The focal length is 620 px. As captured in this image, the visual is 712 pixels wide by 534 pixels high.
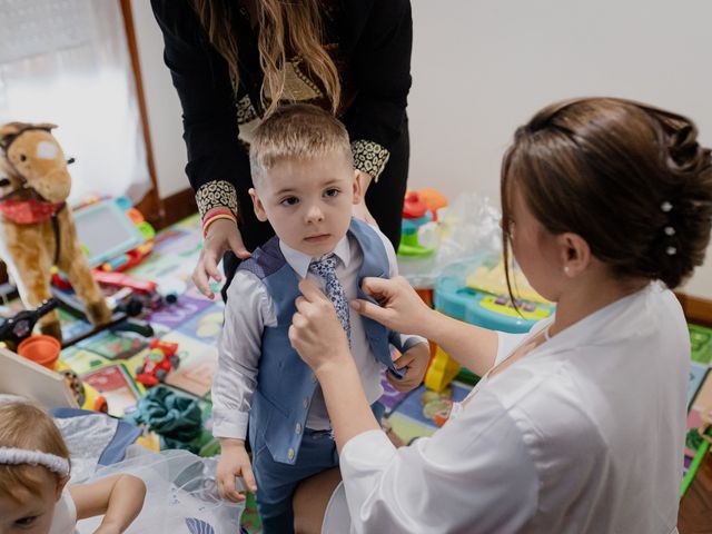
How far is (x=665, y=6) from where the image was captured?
2.10 m

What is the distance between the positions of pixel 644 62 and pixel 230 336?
1868mm

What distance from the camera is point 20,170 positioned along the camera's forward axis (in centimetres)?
207

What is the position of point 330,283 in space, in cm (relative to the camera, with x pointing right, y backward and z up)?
(-4, -105, -3)

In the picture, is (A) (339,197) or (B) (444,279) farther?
(B) (444,279)

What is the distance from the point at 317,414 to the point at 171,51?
74cm

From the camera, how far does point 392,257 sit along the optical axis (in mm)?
1152

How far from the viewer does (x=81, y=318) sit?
2479 mm

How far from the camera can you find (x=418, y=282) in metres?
2.16

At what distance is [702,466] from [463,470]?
1.37 metres

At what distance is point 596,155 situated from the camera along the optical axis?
2.04 ft

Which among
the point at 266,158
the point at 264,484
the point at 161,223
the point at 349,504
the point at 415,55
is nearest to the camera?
the point at 349,504

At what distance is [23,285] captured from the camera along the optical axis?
7.10 ft

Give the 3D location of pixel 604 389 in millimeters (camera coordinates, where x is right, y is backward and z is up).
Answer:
(262, -657, -130)

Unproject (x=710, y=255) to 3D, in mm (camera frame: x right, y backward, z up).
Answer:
(1306, -2295, 43)

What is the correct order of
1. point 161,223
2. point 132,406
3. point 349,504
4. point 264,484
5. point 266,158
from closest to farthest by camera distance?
point 349,504, point 266,158, point 264,484, point 132,406, point 161,223

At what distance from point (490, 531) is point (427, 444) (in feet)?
0.38

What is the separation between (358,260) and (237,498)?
0.44 m

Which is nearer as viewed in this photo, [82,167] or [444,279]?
[444,279]

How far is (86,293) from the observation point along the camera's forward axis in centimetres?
232

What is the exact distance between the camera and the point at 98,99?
8.98 feet

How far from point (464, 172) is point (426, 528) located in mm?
2201

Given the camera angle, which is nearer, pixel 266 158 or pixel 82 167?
pixel 266 158
